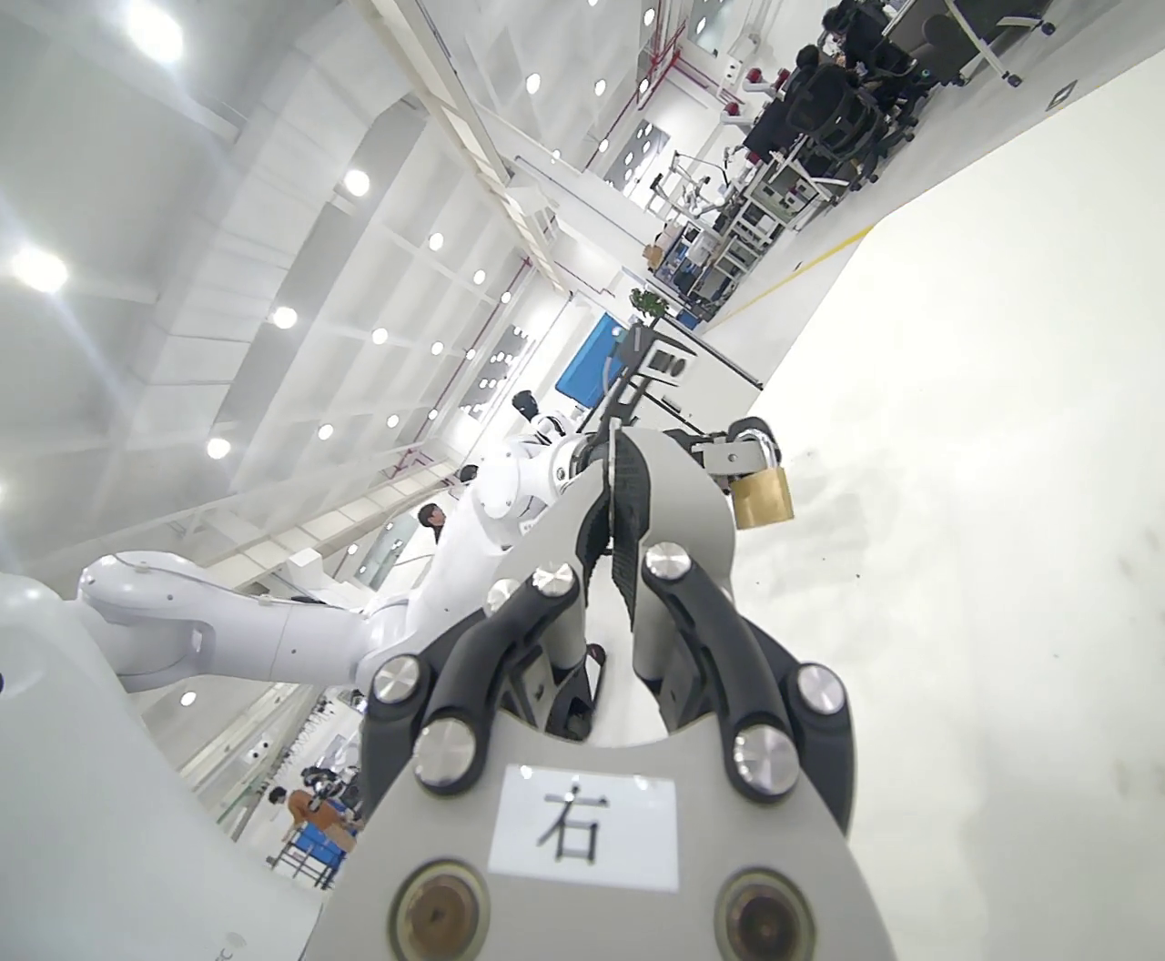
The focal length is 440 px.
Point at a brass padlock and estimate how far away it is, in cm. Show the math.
Position in the image: (762, 499)
Edge pixels: (732, 482), (784, 473)
Apparent size = sqrt((784 - 732)**2 + (482 - 473)**2) = 53 px
Real size ~ 3.2 cm
Distance = focal length * real size / apparent size = 440 * 3.2 / 53 = 26.6 cm
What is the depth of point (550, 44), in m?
4.135
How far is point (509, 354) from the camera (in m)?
6.409
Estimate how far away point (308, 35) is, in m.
2.347
